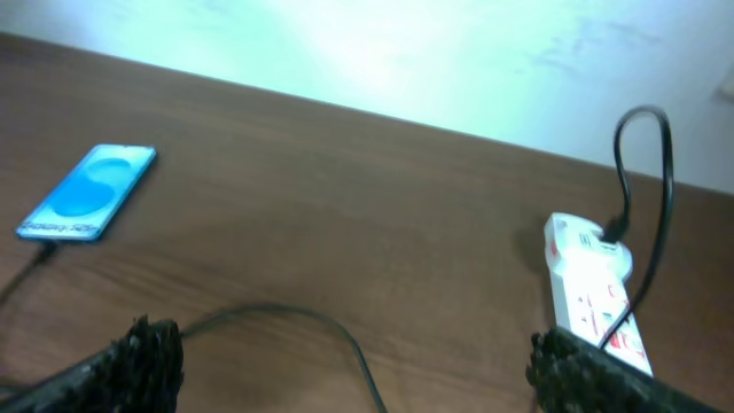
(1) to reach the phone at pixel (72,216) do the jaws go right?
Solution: no
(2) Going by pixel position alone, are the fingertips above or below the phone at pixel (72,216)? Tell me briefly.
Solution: In the photo, the fingertips are below the phone at pixel (72,216).
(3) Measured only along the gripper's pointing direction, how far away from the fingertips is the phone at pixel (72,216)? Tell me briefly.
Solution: Approximately 0.258 metres.
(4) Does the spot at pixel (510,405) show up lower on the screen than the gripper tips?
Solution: Yes.
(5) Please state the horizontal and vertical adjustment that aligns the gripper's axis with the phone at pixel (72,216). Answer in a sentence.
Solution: It's 0.294 metres to the left and 0.092 metres down in the gripper's frame.
